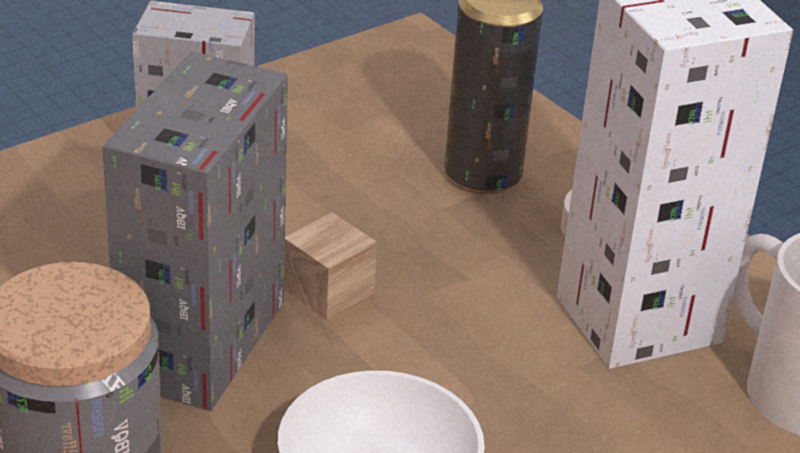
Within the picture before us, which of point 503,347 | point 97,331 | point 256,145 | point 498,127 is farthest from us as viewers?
point 498,127

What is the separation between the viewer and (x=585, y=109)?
0.913 meters

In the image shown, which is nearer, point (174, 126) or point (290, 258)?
point (174, 126)

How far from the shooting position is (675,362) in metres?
0.952

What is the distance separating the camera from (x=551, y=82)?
2379 millimetres

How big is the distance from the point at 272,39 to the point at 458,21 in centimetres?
143.9

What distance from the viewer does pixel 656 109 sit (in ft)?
2.751

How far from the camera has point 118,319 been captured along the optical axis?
2.630ft

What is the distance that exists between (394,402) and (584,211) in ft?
0.522

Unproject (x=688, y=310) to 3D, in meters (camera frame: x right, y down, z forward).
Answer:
(0.166, 0.048, 0.939)

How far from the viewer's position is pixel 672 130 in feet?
2.795

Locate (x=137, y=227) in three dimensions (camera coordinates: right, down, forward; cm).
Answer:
(-13.5, 0.1, 83.9)

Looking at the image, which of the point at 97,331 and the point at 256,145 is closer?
the point at 97,331

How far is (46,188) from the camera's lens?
105.7cm

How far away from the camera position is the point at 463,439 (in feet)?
2.828

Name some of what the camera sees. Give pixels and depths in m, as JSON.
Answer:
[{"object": "jar", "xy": [77, 362], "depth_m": 0.775}, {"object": "box", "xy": [668, 171], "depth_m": 0.868}]

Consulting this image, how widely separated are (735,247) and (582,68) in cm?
151.6

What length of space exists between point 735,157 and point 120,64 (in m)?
1.596
